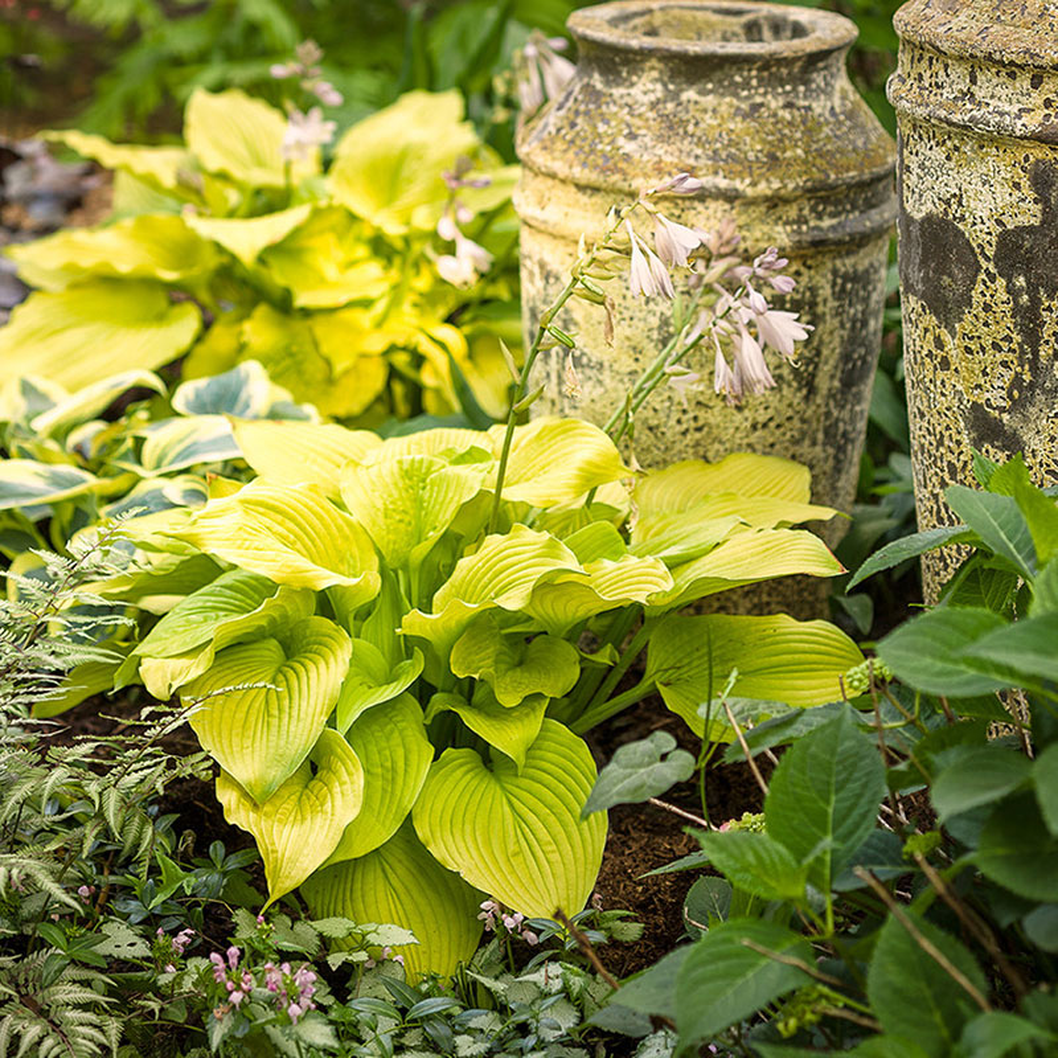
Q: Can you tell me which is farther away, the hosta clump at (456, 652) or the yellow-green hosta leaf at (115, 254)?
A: yellow-green hosta leaf
